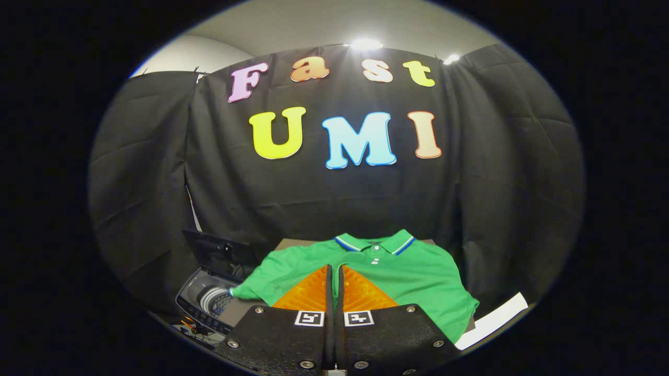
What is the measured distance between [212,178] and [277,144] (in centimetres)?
44.6

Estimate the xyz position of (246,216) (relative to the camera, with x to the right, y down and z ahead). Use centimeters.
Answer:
(-53.1, 14.1, 88.0)

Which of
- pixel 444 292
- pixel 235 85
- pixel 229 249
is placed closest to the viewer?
pixel 444 292

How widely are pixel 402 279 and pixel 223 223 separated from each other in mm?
1004

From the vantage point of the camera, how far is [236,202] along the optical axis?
0.854 m

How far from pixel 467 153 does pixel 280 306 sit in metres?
1.028

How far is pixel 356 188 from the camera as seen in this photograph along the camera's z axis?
0.867 m

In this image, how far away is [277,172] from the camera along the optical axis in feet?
2.815

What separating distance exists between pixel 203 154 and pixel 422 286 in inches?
45.02

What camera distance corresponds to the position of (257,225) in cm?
89.9

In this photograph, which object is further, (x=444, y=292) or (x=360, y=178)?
(x=360, y=178)

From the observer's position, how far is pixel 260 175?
85.0 centimetres

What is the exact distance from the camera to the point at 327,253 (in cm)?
34.2

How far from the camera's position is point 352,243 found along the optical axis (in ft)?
1.182

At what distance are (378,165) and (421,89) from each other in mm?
595

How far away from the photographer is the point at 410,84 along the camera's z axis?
699 mm

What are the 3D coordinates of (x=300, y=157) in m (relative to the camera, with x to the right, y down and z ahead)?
(-0.199, -0.224, 0.853)

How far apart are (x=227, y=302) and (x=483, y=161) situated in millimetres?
1395

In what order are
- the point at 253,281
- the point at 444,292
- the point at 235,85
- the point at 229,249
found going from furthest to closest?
the point at 235,85 > the point at 229,249 > the point at 253,281 > the point at 444,292

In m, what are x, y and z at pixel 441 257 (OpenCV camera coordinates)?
(0.203, 0.143, 0.274)

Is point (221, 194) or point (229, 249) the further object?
point (221, 194)

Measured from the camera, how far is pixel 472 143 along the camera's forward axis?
66.9cm

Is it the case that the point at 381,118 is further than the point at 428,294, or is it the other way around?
the point at 381,118
